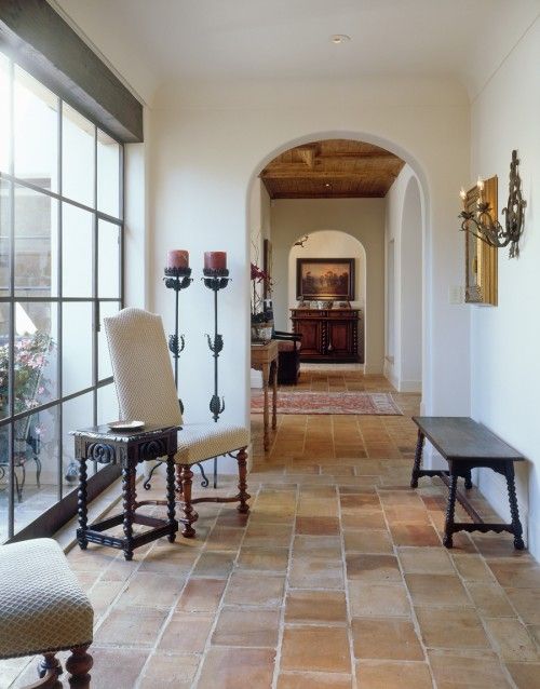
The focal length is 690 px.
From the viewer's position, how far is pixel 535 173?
3.30 m

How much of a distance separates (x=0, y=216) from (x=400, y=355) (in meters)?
7.00

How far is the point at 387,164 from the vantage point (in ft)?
27.9

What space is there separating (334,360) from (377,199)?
337cm

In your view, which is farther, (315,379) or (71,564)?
(315,379)

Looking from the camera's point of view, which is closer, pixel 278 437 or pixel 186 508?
pixel 186 508

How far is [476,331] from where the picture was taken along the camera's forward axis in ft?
14.9

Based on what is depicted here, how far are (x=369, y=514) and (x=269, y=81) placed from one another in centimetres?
293

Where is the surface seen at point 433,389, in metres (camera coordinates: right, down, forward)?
(1.13, 0.31, 4.72)

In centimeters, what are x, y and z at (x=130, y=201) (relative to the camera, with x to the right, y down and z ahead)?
(-96, -98, 469)

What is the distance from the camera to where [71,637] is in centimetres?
168

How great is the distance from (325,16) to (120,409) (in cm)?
238

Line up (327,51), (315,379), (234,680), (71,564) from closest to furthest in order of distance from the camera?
(234,680)
(71,564)
(327,51)
(315,379)

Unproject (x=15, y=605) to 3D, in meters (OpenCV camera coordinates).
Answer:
(-0.61, 0.63, 1.65)

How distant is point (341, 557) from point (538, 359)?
133 cm

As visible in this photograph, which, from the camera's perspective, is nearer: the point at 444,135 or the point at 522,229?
the point at 522,229

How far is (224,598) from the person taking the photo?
279 centimetres

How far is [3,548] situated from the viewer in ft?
6.66

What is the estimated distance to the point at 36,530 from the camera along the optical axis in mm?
3281

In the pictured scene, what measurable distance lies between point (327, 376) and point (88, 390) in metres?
7.17

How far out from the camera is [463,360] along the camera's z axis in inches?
185

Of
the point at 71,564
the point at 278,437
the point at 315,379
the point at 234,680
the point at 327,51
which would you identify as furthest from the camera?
the point at 315,379

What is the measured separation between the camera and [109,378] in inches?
174
